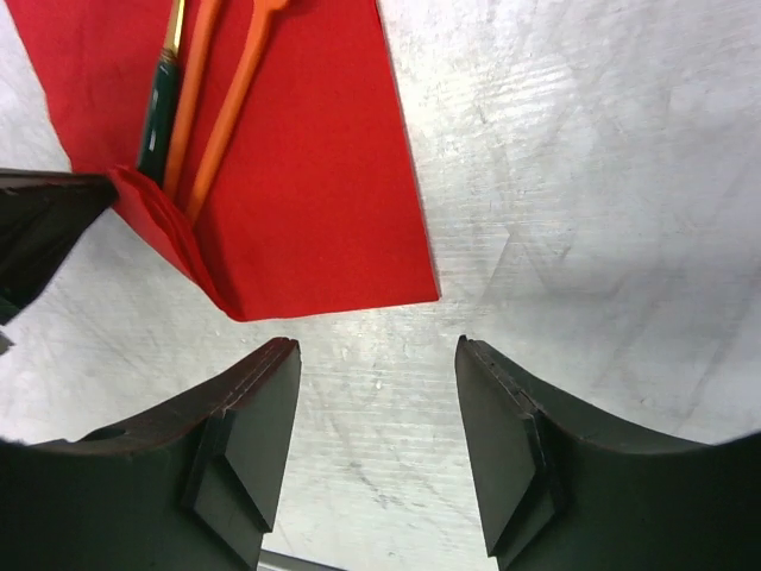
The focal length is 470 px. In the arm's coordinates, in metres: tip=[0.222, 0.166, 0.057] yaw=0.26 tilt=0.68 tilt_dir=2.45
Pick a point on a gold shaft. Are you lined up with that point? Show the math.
Gold shaft: pixel (170, 38)
Spot straight below the gripper: (428, 288)
Gap right in the image ≈ -0.125 m
Gap up in the image ≈ 0.102 m
Image right, in the arm's axes = (cos(yaw), sin(yaw)) = (cos(0.26), sin(0.26)) = (0.966, 0.257)
Image up, in the arm's axes = (-sin(yaw), cos(yaw)) = (-0.257, 0.966)
Move = gap right × image right + gap up × image up = -0.125 × (0.966, 0.257) + 0.102 × (-0.257, 0.966) = (-0.147, 0.066) m
Target = tip + move = (0.222, 0.166) + (-0.147, 0.066) = (0.075, 0.232) m
Distance to move = √((-0.147)² + 0.066²) = 0.161 m
Lined up (within 0.02 m)? 0.161 ≥ 0.02, so no
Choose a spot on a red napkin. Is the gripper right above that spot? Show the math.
Red napkin: pixel (310, 226)
Spot straight below the gripper: (428, 288)
Gap right in the image ≈ -0.056 m
Gap up in the image ≈ 0.021 m
Image right, in the arm's axes = (cos(yaw), sin(yaw)) = (cos(0.26), sin(0.26)) = (0.966, 0.257)
Image up, in the arm's axes = (-sin(yaw), cos(yaw)) = (-0.257, 0.966)
Move = gap right × image right + gap up × image up = -0.056 × (0.966, 0.257) + 0.021 × (-0.257, 0.966) = (-0.059, 0.006) m
Target = tip + move = (0.222, 0.166) + (-0.059, 0.006) = (0.163, 0.172) m
Distance to move = √((-0.059)² + 0.006²) = 0.059 m
Lined up (within 0.02 m)? 0.059 ≥ 0.02, so no
